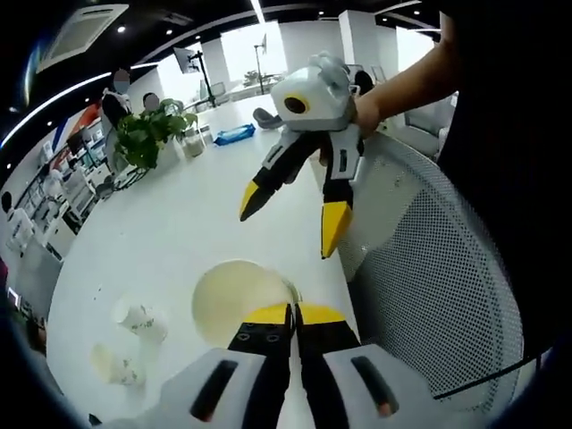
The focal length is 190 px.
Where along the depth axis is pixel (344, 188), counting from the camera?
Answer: 15.9 cm
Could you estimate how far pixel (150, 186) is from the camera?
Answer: 59.2 cm
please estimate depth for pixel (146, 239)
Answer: 38.0 cm
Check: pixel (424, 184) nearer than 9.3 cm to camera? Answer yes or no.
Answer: no
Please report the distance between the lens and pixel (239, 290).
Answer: 11.0 cm
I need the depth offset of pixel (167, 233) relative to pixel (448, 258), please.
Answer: 23.4 cm
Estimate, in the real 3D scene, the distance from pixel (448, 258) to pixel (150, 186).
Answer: 86.8 cm
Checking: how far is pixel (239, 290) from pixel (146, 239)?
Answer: 43.6 cm
